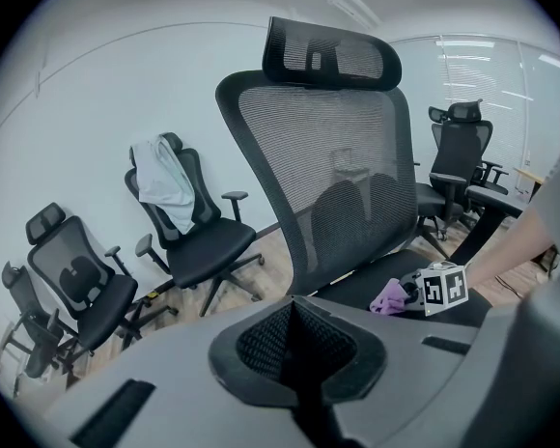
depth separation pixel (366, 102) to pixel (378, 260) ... 19 cm
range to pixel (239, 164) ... 116 cm
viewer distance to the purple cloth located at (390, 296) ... 29 cm
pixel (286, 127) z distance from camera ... 25 cm
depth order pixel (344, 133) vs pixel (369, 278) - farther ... pixel (369, 278)
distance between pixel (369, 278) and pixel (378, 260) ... 10 cm
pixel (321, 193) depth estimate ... 29 cm
